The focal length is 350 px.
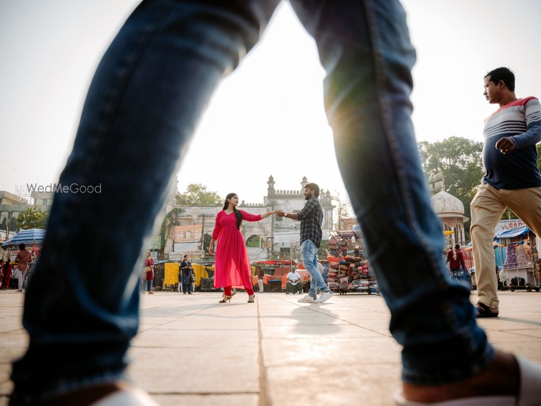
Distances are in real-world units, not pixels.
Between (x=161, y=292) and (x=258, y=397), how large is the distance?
22655mm

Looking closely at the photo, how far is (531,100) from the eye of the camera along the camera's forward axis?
3.21 m

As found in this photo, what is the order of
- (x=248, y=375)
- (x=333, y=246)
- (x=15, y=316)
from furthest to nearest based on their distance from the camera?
(x=333, y=246) > (x=15, y=316) > (x=248, y=375)

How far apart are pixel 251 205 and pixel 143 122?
4677 centimetres

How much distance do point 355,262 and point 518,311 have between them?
8.16m

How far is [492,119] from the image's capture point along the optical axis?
135 inches

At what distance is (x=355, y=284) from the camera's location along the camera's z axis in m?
11.4

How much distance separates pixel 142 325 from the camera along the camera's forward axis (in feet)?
8.31

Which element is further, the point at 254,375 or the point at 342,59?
the point at 254,375

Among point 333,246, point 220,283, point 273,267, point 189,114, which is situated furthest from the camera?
point 273,267

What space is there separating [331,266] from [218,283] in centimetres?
656

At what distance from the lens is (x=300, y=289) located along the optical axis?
59.8ft

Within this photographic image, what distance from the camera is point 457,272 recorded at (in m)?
11.7

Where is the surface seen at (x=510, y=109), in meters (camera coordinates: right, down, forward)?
(2.29, -0.89, 3.30)

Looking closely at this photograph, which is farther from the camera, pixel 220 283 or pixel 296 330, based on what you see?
pixel 220 283

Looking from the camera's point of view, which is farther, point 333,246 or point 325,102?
point 333,246

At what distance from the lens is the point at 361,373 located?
3.50 ft

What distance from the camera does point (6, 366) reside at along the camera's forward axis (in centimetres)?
121

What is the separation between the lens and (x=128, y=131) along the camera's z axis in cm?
61

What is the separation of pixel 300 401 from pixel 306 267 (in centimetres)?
544

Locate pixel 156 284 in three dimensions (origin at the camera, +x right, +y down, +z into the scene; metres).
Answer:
(-8.81, 6.29, 27.55)

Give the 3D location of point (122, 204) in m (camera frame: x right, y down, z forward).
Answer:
(-0.24, 0.00, 0.58)

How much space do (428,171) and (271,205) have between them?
22.1 meters
